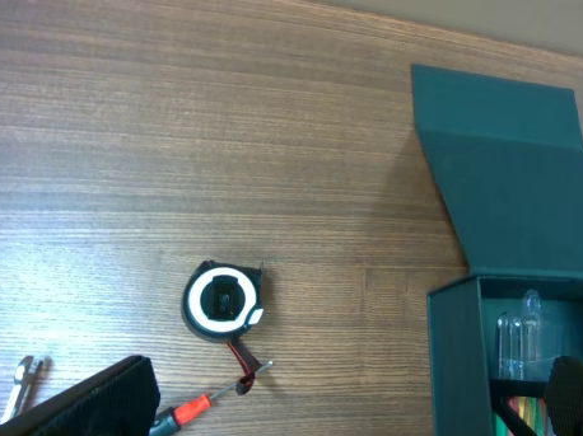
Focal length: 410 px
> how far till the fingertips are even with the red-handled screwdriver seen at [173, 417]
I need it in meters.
0.121 m.
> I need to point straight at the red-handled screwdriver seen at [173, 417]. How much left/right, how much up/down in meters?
Left 0.121 m and down 0.162 m.
